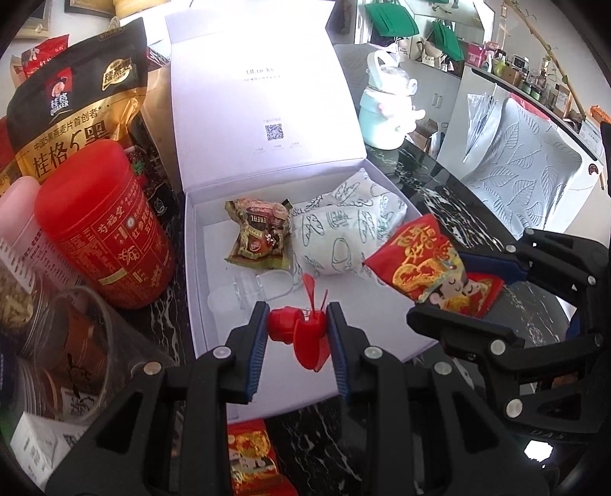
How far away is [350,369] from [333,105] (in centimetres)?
28.6

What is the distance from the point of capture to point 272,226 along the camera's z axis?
224mm

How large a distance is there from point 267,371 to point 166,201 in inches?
9.47

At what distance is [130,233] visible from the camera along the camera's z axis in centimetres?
15.4

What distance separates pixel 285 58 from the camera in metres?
0.231

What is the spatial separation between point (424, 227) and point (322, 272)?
0.112m

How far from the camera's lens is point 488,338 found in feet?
0.226

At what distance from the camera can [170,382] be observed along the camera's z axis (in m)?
0.061

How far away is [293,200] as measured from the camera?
0.289 meters

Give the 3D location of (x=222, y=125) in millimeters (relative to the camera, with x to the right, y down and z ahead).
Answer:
(-84, -133, 227)

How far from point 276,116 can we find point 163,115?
14.4 cm

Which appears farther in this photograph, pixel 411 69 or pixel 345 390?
pixel 411 69

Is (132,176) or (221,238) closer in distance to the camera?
(132,176)

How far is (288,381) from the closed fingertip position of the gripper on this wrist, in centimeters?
8.5

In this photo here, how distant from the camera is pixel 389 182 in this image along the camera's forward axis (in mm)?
246

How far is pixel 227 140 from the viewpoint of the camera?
231 mm

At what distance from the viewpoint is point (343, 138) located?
0.866 ft

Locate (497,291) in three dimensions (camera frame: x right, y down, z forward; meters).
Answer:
(0.110, 0.025, 0.092)

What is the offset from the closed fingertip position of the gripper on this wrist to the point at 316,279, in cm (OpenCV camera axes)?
(1.9, -0.1, 9.8)

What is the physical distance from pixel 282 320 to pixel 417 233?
0.270ft

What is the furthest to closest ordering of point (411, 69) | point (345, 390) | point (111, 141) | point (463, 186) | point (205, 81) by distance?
1. point (411, 69)
2. point (463, 186)
3. point (205, 81)
4. point (111, 141)
5. point (345, 390)

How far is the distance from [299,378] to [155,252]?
0.169 m

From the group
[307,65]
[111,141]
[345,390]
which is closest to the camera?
[345,390]

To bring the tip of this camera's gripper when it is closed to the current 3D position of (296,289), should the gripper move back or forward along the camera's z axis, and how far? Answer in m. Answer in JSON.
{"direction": "forward", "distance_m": 0.090}

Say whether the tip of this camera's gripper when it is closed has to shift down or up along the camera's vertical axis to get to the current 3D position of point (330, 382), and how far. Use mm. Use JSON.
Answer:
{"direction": "down", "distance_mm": 78}

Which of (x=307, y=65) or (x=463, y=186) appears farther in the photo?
(x=463, y=186)

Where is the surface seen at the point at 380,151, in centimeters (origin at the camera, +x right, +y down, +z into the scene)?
(15.9, -18.1, 40.7)
